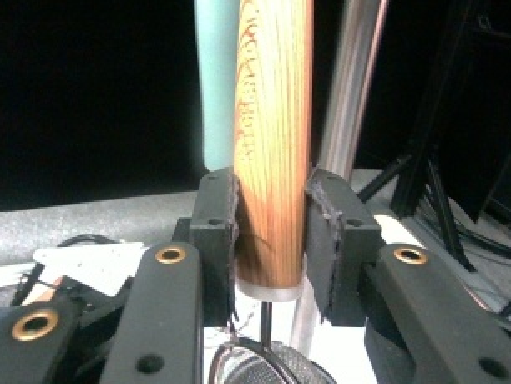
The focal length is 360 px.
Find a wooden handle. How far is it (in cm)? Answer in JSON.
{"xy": [274, 57], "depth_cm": 9.4}
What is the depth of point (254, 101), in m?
0.096
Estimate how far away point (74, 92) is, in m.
1.110
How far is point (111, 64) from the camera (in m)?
1.091
